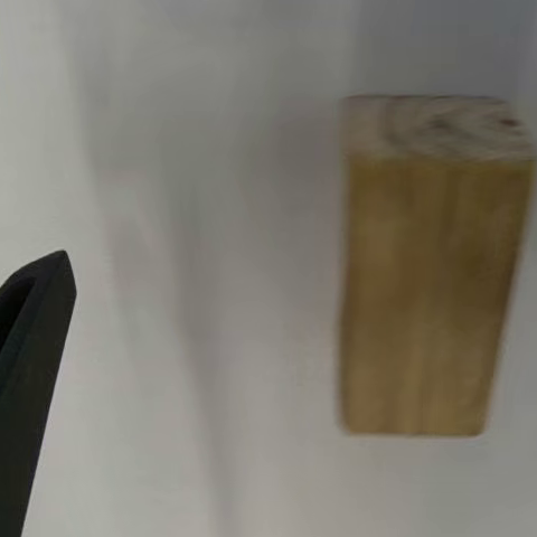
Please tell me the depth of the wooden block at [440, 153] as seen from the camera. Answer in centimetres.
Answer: 11cm.
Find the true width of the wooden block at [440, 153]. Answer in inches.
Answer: 1in.
